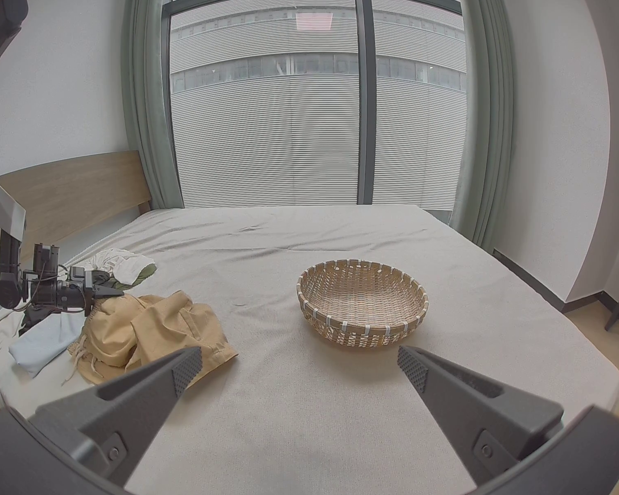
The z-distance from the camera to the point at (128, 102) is 1.018 meters.
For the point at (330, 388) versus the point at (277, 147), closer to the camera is the point at (330, 388).
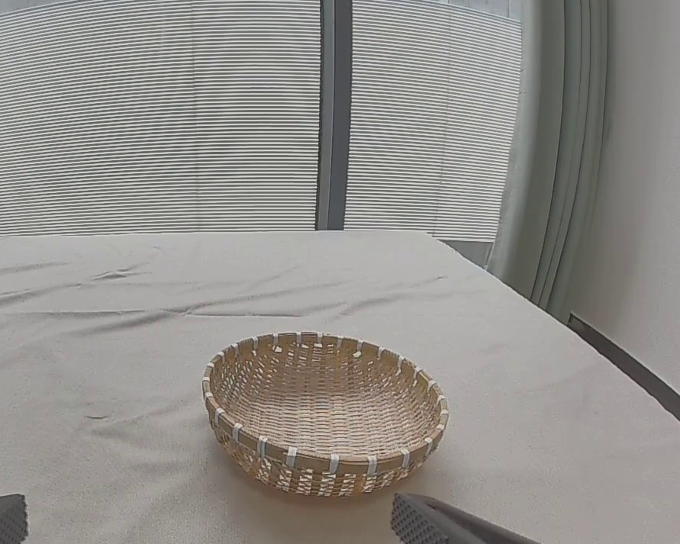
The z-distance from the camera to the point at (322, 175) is 1.468 meters.
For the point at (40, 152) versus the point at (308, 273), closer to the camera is the point at (308, 273).
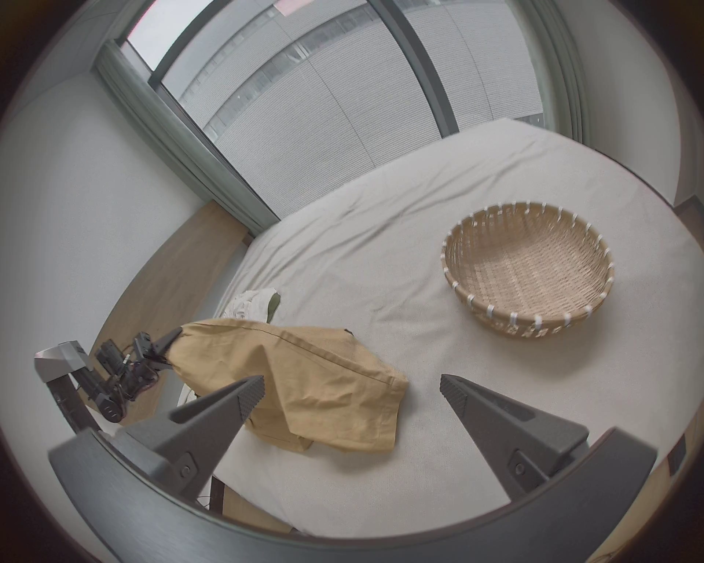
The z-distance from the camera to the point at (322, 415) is 0.226 meters.
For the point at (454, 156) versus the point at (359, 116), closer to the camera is the point at (454, 156).
